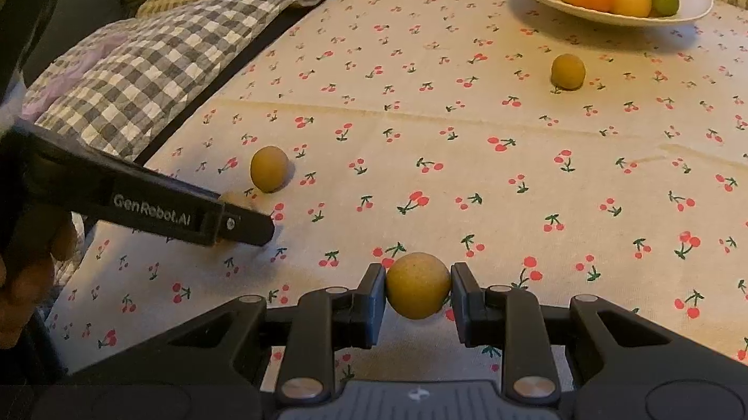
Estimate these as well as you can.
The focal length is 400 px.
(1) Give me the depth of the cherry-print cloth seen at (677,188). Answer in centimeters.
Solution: About 19.2 centimeters
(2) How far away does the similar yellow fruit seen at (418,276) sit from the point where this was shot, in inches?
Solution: About 5.2 inches
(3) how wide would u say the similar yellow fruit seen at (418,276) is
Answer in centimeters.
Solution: About 2.2 centimeters
